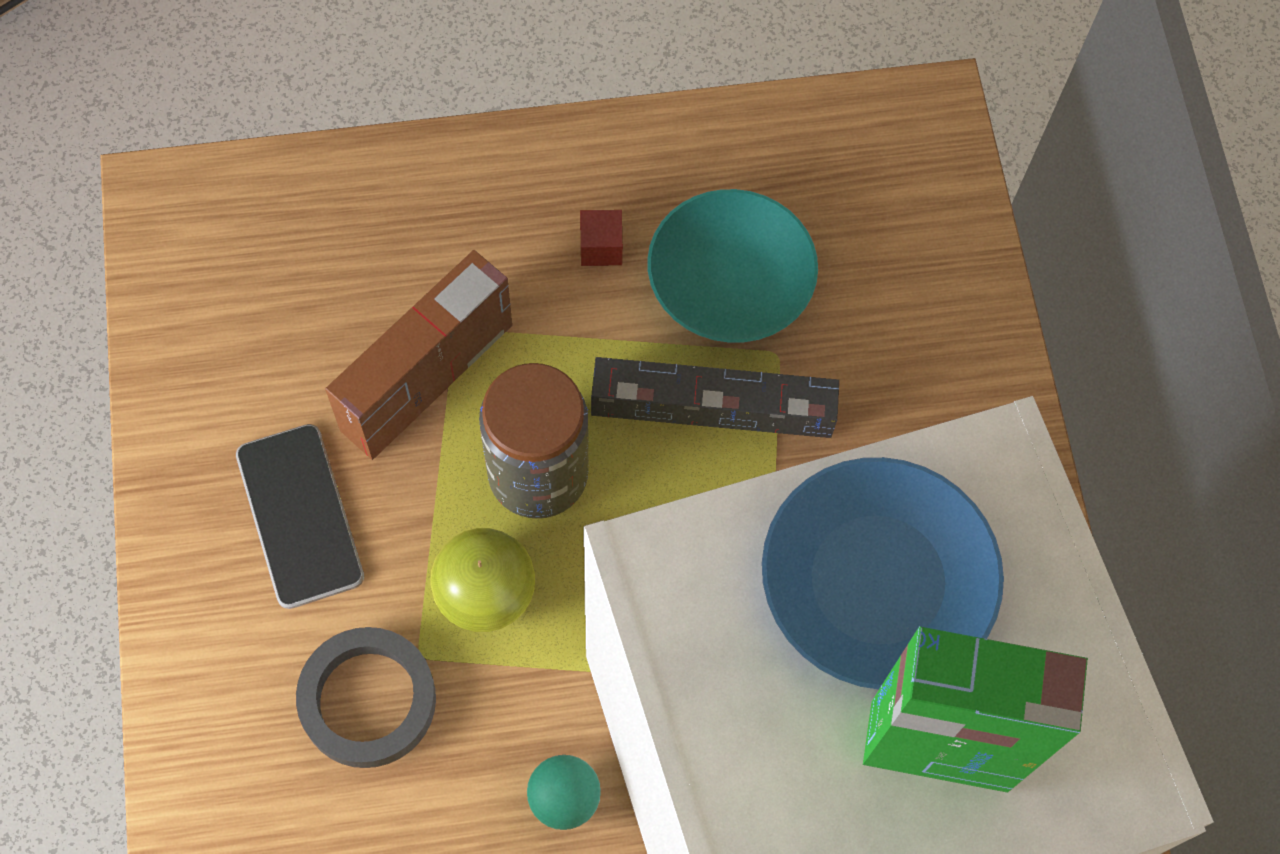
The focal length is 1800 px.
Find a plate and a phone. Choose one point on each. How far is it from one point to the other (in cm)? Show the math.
Plate: at (878, 565), depth ≈ 113.3 cm
Phone: at (299, 516), depth ≈ 148.1 cm
Difference in the image plane ≈ 43.0 cm
Depth difference = 148.1 - 113.3 = 34.8 cm
Straight-line distance = √(difference in the image plane² + depth difference²) = √(43.0² + 34.8²) = 55.3 cm
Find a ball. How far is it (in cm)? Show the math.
Location: (563, 792)
Opposite edges: (564, 755), (564, 829)
Size in the image = 829 - 755 = 74 px
Real size ≈ 5.5 cm
Distance = focal length × real size / size in the image = 1800 × 5.5 / 74 = 133.8 cm
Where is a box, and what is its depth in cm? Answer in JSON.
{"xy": [974, 710], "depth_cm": 92.6}
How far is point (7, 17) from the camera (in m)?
2.73
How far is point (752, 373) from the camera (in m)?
1.50
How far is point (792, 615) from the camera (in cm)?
110.8
